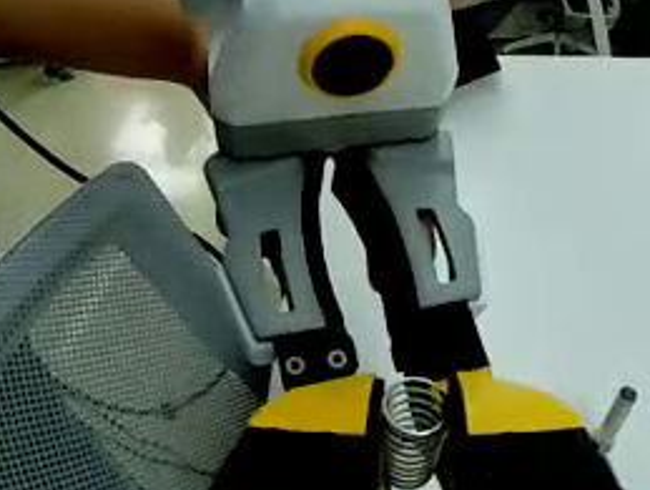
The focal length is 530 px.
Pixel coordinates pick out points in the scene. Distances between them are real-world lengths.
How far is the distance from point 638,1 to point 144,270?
101.12 inches

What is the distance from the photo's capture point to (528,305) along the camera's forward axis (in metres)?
0.38

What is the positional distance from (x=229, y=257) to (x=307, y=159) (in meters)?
0.04

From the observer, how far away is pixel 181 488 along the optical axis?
0.989ft

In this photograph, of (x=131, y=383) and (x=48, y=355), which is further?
(x=131, y=383)

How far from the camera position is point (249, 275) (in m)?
0.16

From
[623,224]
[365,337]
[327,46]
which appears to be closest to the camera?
[327,46]

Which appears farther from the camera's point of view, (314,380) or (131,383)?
(131,383)

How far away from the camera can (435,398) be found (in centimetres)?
12.2

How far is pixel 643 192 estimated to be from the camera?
0.46 metres

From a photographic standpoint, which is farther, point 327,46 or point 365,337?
point 365,337

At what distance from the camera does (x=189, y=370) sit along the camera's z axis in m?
0.34

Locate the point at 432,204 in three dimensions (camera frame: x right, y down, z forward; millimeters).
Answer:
(35, -13, 170)

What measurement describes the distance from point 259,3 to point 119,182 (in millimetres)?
206

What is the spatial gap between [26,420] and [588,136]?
0.60m

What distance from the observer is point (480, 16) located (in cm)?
62.6

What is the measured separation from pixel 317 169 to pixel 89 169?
2.15 m

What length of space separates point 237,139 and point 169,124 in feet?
7.64

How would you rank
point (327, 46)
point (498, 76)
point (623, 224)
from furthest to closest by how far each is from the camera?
point (498, 76) → point (623, 224) → point (327, 46)

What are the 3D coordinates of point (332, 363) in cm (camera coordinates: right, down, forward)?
(0.1, 3.3, 14.6)

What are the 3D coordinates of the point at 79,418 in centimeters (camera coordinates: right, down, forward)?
(-13.7, 10.1, 26.1)

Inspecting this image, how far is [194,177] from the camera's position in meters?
1.98

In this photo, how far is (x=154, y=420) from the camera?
11.97 inches
